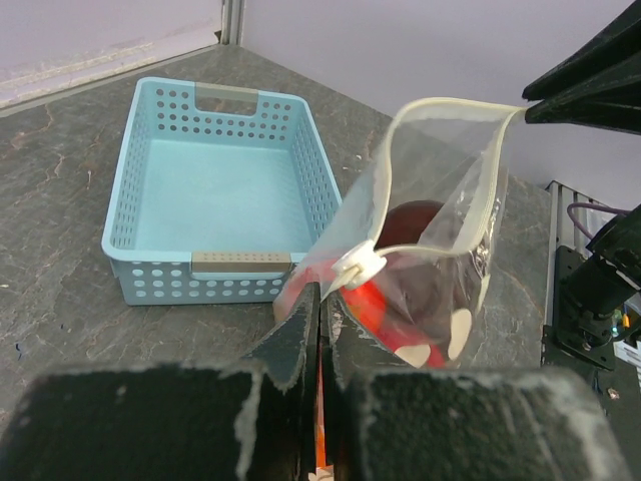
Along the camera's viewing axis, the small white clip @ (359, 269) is 12.0 centimeters out.
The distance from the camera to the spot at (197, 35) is 78.1 centimeters.
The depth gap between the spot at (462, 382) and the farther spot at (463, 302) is 20.3 centimeters.
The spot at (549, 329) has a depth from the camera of 46.2 centimeters.
